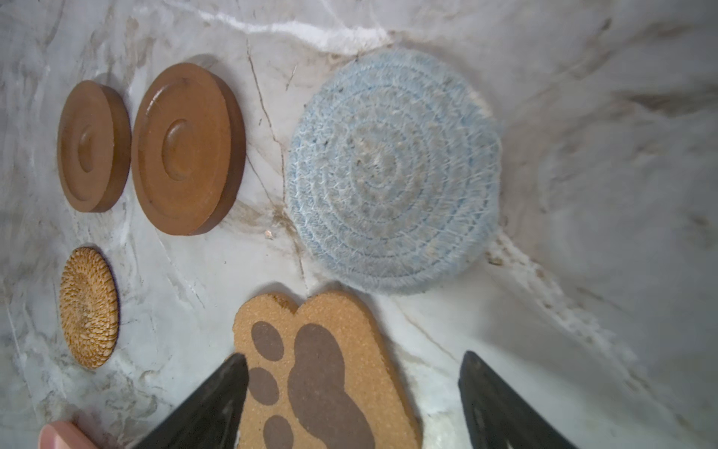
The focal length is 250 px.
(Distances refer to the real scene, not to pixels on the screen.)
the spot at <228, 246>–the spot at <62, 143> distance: 0.230 m
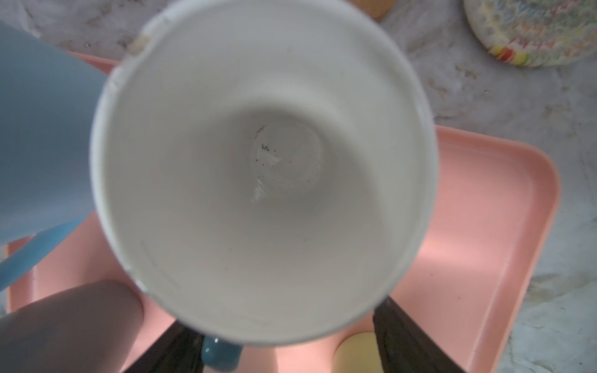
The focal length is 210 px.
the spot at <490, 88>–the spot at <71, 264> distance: 0.340 m
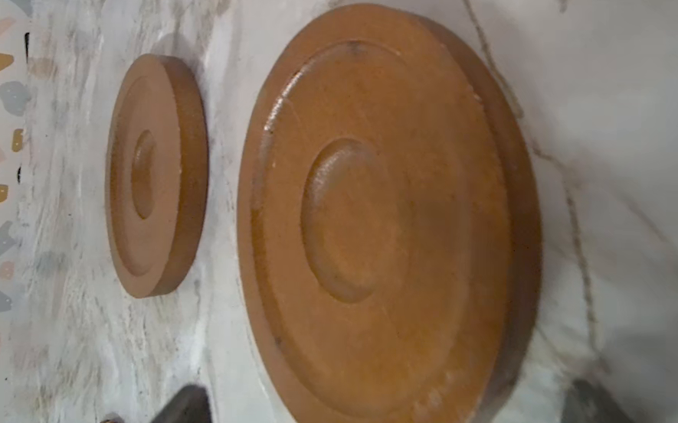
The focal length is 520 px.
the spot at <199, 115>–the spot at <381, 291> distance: 0.132 m
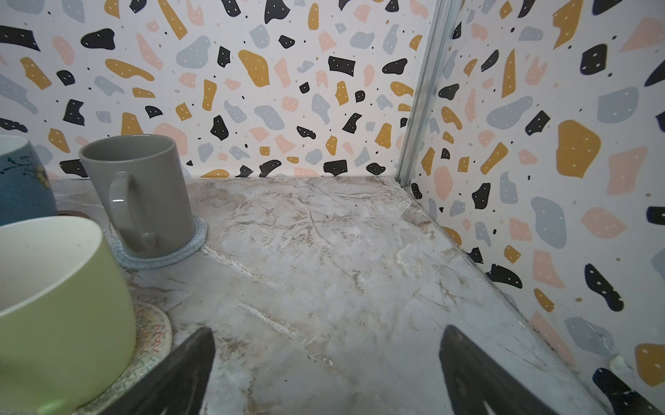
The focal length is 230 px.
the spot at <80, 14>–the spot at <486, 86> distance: 0.622 m
